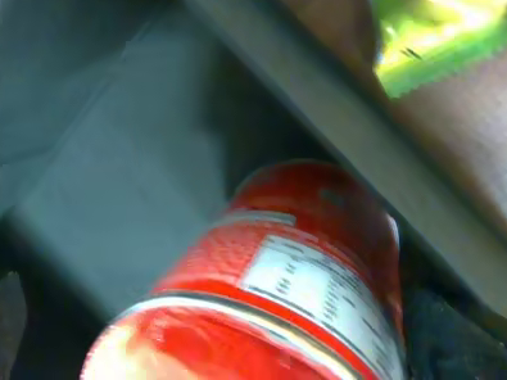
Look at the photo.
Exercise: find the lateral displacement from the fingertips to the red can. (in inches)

0.5 inches to the right

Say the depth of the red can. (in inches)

3.0 inches

